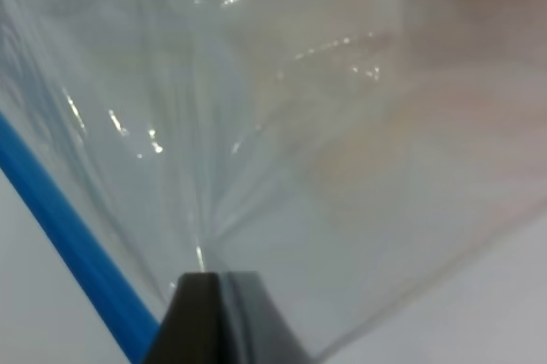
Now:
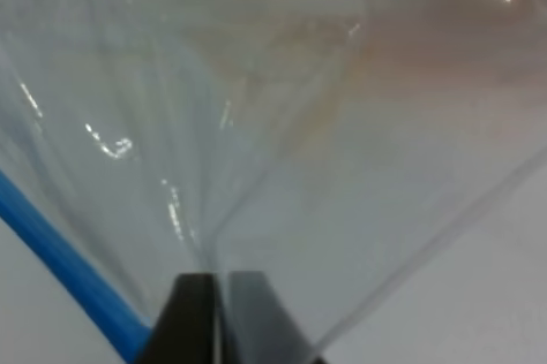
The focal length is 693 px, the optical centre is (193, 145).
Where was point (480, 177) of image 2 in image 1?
[540, 169]
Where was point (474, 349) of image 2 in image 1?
[530, 344]
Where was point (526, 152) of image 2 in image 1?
out of view
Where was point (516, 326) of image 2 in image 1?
out of view
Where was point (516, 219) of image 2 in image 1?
out of view
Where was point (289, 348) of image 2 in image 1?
on the gripper
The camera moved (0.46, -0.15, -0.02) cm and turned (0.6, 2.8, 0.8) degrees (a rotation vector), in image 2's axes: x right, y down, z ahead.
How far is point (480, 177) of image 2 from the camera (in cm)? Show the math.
Match in image 1: (540, 169)
Lens distortion: small
With the camera's turn undone = (540, 169) rotated by (-0.6, -2.8, -0.8) degrees = (499, 171)
Disparity in x = 499 - 480 = 19 px
Pixels from centre = 499 - 193 = 306 px
Depth = (focal length * move right - pixels from centre * move ahead) / disparity = (693 * 0.46 - 306 * (-0.02)) / 19 = (318.78 - (-6.12)) / 19 = 324.9 / 19 = 17.1 cm
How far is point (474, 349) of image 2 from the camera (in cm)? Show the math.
Match in image 1: (530, 344)
Lens distortion: small
With the camera's turn undone = (530, 344) rotated by (-0.6, -2.8, -0.8) degrees = (493, 343)
Disparity in x = 493 - 474 = 19 px
Pixels from centre = 493 - 193 = 300 px
Depth = (focal length * move right - pixels from centre * move ahead) / disparity = (693 * 0.46 - 300 * (-0.02)) / 19 = (318.78 - (-6)) / 19 = 324.78 / 19 = 17.1 cm
